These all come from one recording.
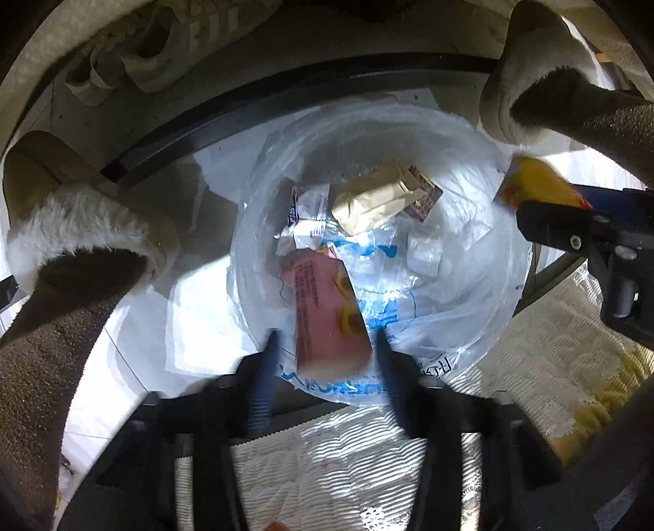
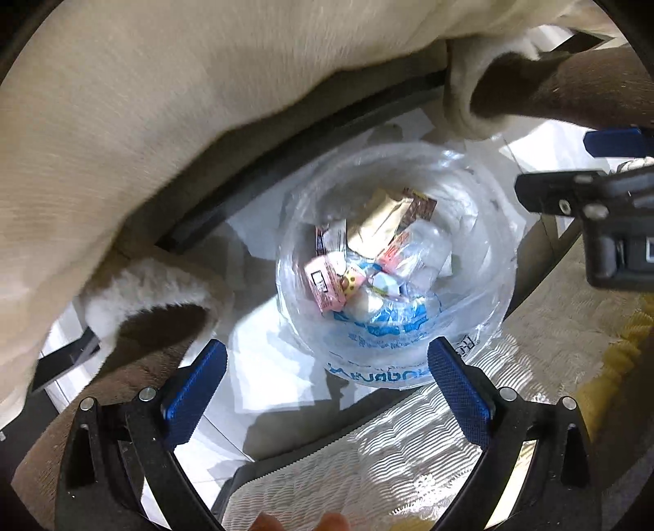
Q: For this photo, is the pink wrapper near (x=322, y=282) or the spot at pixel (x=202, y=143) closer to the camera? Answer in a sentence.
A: The spot at pixel (x=202, y=143) sits closer.
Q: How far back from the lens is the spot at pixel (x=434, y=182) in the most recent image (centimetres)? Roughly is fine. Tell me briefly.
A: Estimated at 27 centimetres.
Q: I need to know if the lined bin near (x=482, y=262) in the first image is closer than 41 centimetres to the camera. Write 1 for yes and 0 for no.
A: 1
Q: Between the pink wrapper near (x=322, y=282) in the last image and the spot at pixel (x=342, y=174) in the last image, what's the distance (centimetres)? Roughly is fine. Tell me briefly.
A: About 13 centimetres apart.
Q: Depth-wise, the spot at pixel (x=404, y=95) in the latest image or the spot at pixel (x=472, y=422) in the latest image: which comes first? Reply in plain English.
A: Looks like the spot at pixel (x=472, y=422) in the latest image.
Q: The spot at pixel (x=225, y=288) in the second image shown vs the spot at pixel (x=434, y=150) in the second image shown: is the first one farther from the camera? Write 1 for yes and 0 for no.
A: 1
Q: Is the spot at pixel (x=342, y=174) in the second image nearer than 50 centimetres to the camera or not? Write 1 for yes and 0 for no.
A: 1
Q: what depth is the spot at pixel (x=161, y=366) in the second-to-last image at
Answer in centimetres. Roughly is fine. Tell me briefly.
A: Close to 34 centimetres.
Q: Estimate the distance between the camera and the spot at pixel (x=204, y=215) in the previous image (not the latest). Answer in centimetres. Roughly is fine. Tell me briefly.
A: 28 centimetres from the camera.
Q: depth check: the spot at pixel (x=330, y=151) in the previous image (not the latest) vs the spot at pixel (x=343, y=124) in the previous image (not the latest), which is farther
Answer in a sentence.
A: The spot at pixel (x=330, y=151) in the previous image (not the latest) lies farther out.
